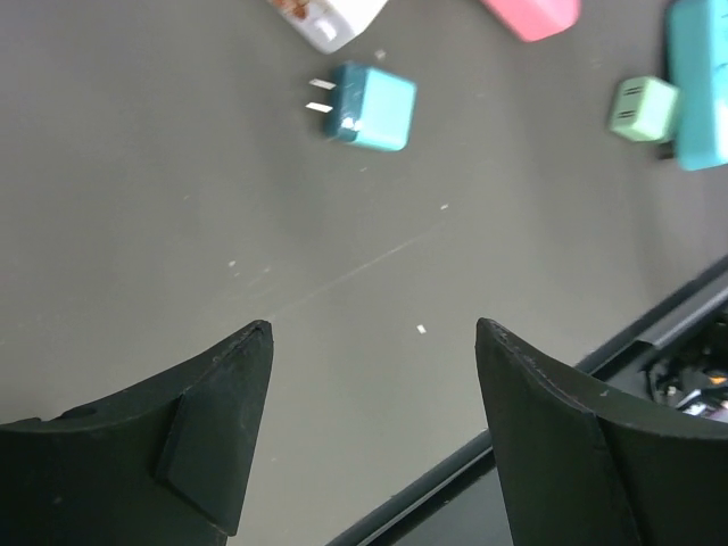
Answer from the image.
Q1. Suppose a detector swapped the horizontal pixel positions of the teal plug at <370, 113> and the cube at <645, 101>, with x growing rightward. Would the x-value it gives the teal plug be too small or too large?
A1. too large

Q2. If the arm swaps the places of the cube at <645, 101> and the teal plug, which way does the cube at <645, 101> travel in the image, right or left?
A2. left

